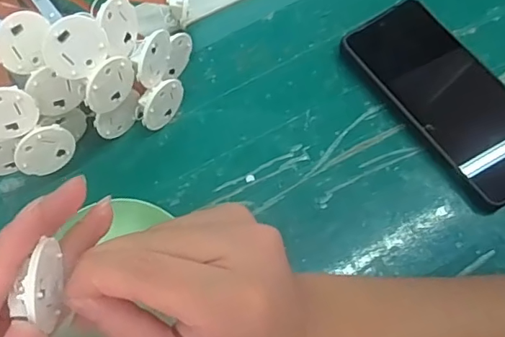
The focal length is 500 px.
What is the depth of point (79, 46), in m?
0.294
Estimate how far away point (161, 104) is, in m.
0.353
